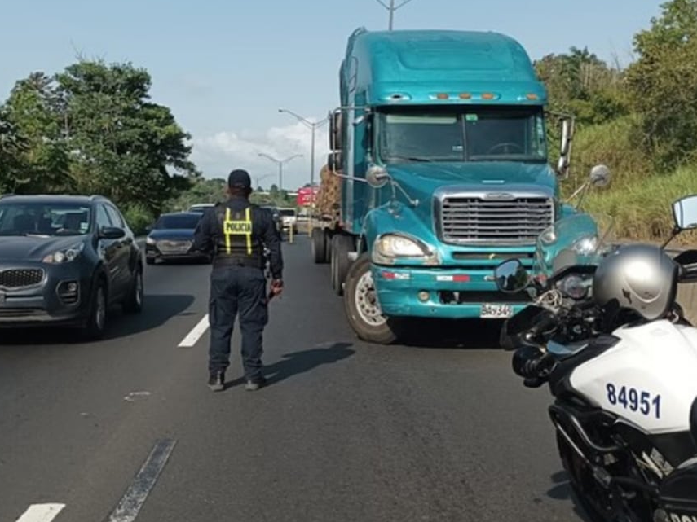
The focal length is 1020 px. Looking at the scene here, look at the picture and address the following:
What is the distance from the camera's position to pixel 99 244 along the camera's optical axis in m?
12.3

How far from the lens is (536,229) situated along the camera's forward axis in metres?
10.7

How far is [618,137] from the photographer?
3033 cm

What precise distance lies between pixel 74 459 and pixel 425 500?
230 centimetres

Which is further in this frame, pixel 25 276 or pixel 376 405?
pixel 25 276

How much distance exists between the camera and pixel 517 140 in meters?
12.3

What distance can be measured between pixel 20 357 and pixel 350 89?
22.7ft

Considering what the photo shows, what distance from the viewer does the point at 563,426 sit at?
179 inches

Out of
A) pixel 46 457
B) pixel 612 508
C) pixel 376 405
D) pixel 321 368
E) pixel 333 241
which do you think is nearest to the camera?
pixel 612 508

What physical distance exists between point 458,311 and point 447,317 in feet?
0.50

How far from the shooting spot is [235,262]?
28.7ft

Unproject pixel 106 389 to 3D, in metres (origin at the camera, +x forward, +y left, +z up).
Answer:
(8.72, 2.09, -1.11)

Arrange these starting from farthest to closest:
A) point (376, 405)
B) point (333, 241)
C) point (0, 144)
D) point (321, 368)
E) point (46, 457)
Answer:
point (0, 144)
point (333, 241)
point (321, 368)
point (376, 405)
point (46, 457)

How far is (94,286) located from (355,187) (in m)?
3.88

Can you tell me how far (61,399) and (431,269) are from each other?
4.02 meters

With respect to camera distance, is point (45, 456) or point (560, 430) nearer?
point (560, 430)

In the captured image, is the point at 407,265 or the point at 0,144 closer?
the point at 407,265

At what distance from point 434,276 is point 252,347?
8.04 feet

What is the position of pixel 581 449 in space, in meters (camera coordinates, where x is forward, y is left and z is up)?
(4.45, -1.01, -0.82)

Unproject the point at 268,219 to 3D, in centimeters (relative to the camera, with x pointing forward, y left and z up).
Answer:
(880, 69, 36)

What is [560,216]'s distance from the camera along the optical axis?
11.0 meters

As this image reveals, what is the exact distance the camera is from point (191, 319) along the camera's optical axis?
13905mm

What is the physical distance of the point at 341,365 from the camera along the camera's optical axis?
1007 centimetres
